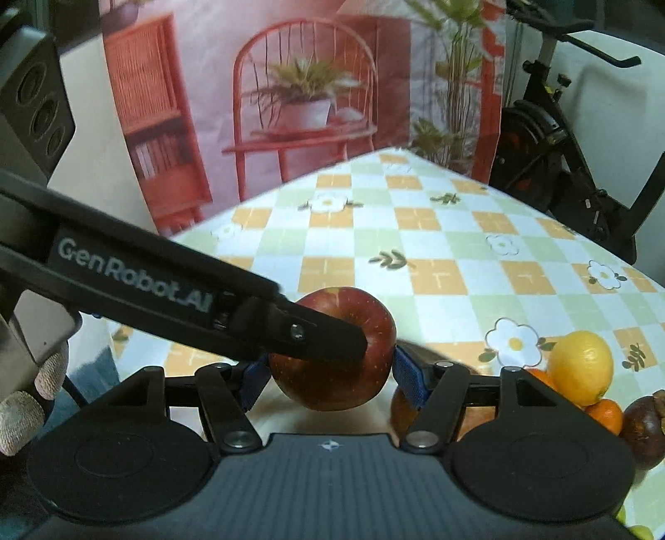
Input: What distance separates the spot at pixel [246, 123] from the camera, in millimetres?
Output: 763 millimetres.
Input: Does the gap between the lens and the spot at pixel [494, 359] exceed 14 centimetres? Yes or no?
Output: Yes.
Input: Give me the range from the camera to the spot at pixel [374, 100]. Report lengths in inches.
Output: 32.1 inches.
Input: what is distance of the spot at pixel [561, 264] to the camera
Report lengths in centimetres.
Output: 30.2 centimetres.
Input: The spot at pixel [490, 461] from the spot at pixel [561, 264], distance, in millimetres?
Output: 363 millimetres.
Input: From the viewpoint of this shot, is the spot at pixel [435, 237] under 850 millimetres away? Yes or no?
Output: Yes.
